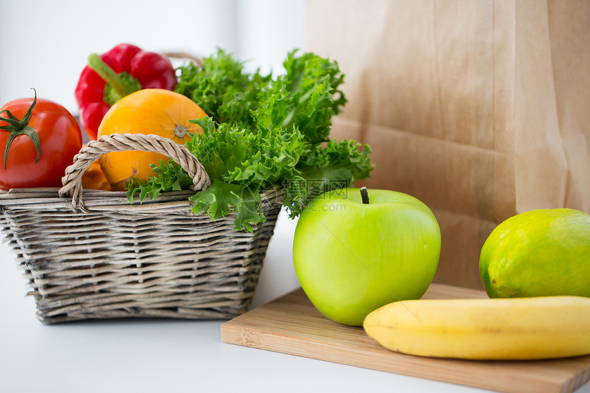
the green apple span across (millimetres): 90
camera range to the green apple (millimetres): 416
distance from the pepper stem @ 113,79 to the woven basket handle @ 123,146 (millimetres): 186
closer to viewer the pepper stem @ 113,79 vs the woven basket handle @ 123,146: woven basket handle
